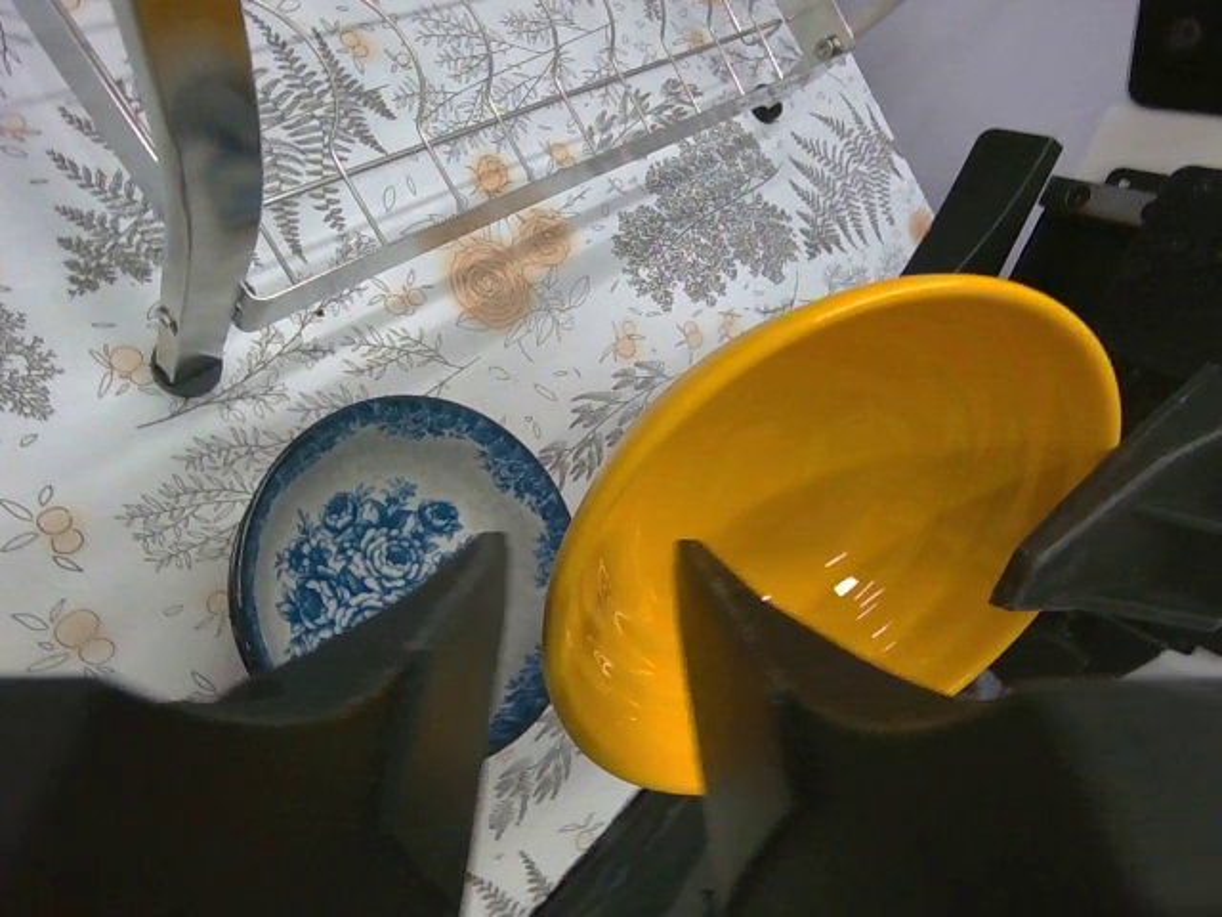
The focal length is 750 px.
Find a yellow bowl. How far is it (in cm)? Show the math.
Position in the image: (867, 449)
Opposite edges: (544, 631), (1117, 407)
Size in the image = √((1117 - 544)² + (631 - 407)²) = 615 px
Physical size ≈ 11.6 cm
Depth = focal length · physical size / size in the image = 750 · 11.6 / 615 = 14.1 cm
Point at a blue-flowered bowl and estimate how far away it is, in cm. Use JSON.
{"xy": [384, 488], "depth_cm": 27.4}
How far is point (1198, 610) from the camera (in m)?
0.167
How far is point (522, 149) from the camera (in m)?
0.373
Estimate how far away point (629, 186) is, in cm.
40.5
